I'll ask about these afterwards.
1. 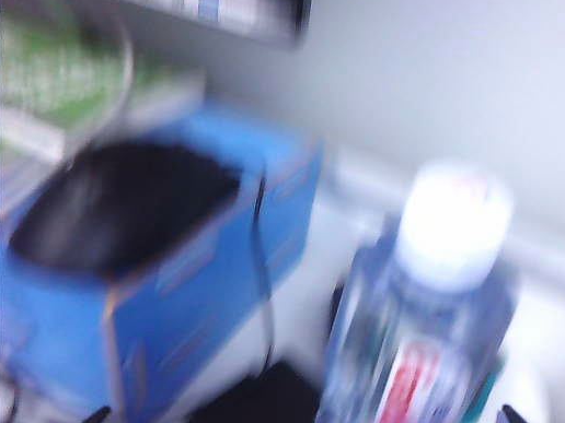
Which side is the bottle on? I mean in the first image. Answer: right
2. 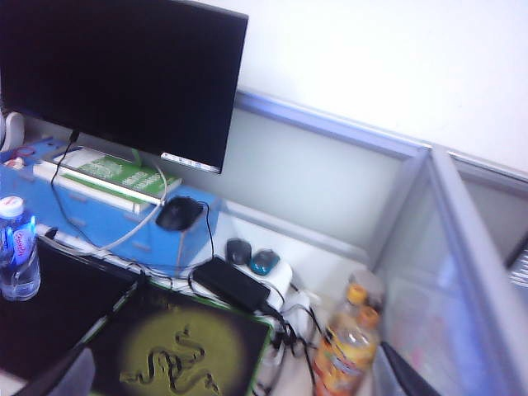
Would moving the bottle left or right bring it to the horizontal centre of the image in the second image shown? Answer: right
